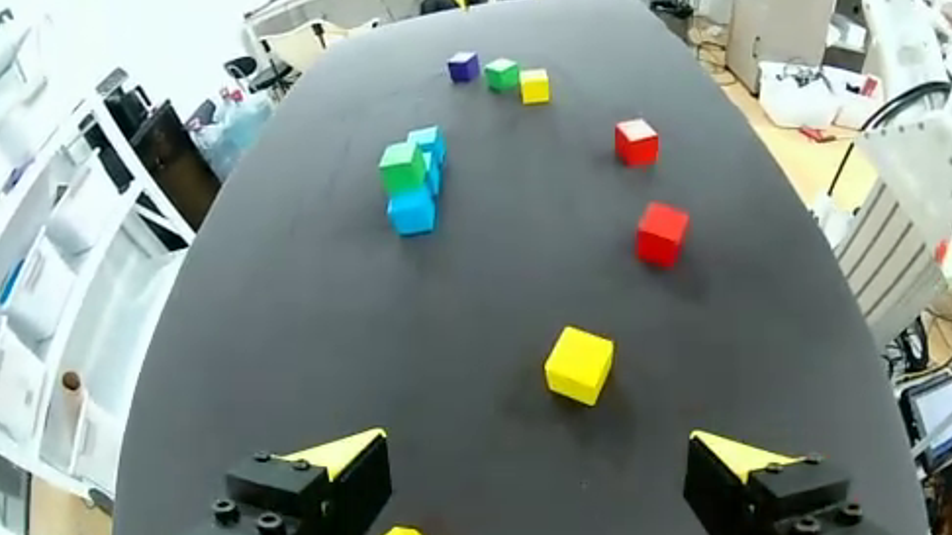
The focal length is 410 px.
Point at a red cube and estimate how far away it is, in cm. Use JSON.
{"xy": [663, 228], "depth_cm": 27.7}
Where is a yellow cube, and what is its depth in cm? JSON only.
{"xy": [580, 361], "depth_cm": 22.8}
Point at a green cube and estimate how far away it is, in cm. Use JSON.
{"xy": [402, 169], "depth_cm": 30.7}
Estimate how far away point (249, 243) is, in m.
0.37
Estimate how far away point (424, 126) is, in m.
0.44
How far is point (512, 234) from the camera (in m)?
0.33
